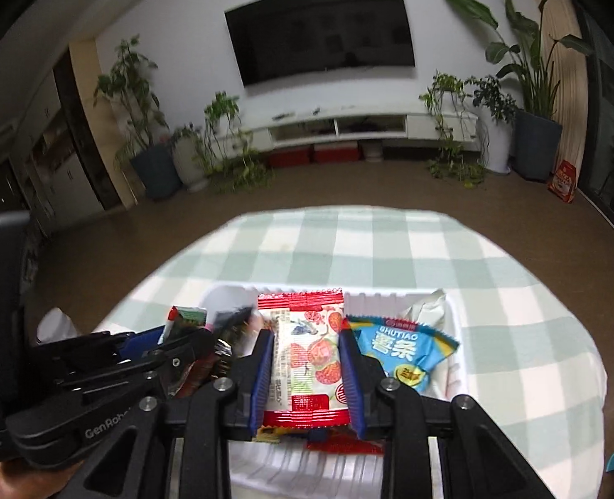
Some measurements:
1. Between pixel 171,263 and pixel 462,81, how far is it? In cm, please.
Around 227.8 cm.
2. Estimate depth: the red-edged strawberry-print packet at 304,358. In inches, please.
Close to 4.3 in.
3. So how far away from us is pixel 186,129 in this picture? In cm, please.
Its depth is about 183.8 cm.
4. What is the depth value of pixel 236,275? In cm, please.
34.0 cm from the camera.
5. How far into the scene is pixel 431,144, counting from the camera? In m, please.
I'd estimate 1.861 m.
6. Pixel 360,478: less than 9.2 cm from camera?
no
